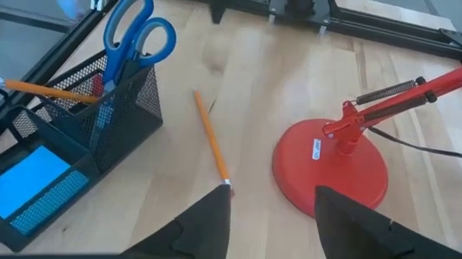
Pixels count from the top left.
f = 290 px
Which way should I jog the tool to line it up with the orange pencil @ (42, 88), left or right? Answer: left
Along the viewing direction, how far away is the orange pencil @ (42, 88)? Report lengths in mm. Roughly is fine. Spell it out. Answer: two hundred forty-six millimetres
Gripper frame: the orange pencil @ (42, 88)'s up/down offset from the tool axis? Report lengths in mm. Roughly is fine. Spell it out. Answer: up twenty-six millimetres
